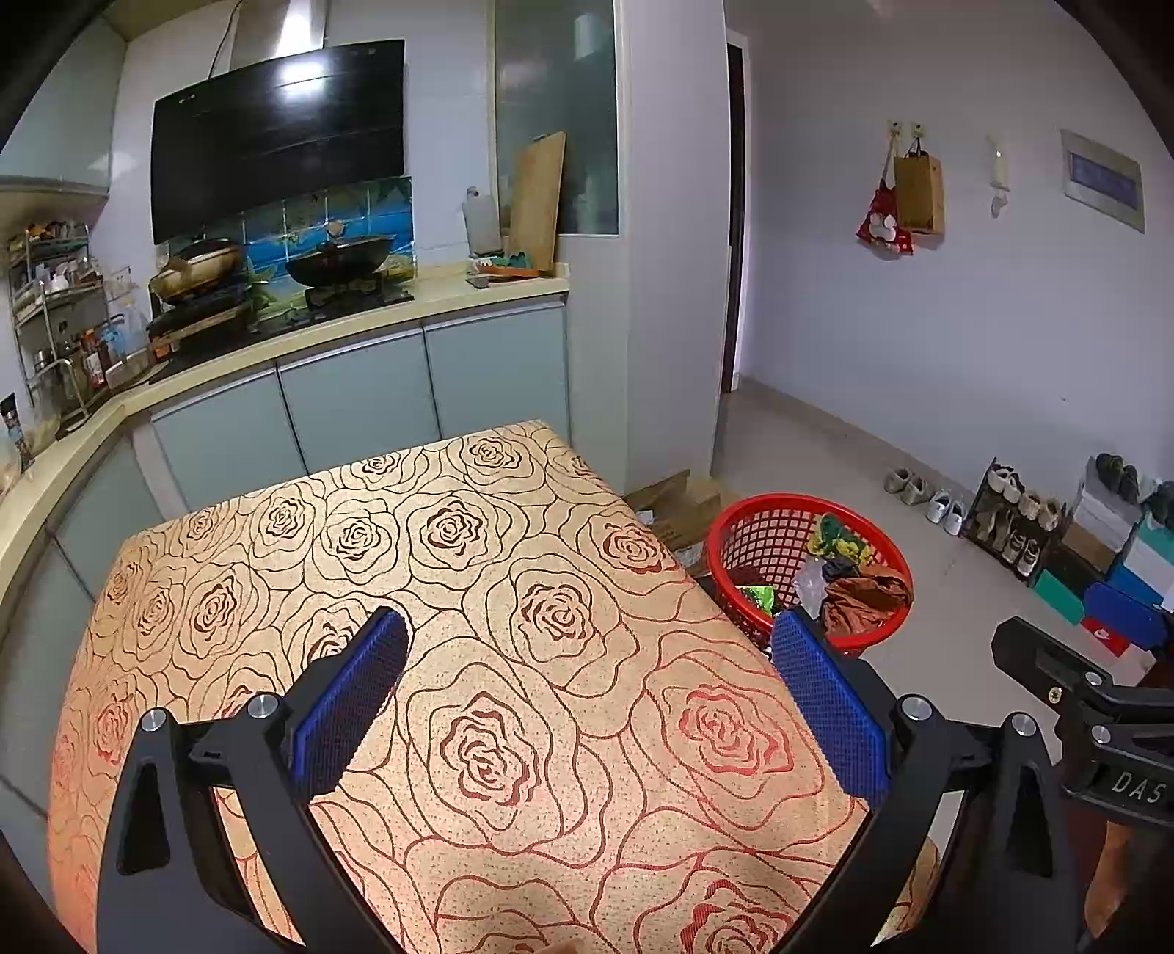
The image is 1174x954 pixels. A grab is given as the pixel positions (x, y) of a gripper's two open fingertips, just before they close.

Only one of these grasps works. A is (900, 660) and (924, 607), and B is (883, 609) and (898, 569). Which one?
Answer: B

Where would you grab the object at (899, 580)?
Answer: [[861, 553], [907, 617]]

